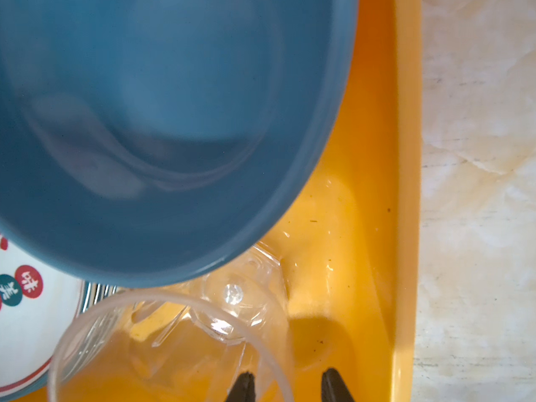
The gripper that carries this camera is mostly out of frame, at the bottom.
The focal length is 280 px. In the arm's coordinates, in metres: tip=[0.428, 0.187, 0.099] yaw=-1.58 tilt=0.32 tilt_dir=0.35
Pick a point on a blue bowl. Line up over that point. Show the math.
Blue bowl: at (112, 115)
Going straight down, the gripper lands at: (299, 287)
Gap right in the image: about -0.062 m
Gap up in the image: about 0.084 m
Image right, in the arm's axes = (cos(yaw), sin(yaw)) = (cos(-1.58), sin(-1.58)) = (-0.009, -1.000)
Image up, in the arm's axes = (-sin(yaw), cos(yaw)) = (1.000, -0.009)
Move = gap right * image right + gap up * image up = -0.062 * (-0.009, -1.000) + 0.084 * (1.000, -0.009) = (0.085, 0.061) m
Target = tip + move = (0.428, 0.187) + (0.085, 0.061) = (0.513, 0.248) m
Distance to move = sqrt(0.085^2 + 0.061^2) = 0.105 m
Lined up before moving (within 0.02 m)? 0.105 >= 0.02, so no
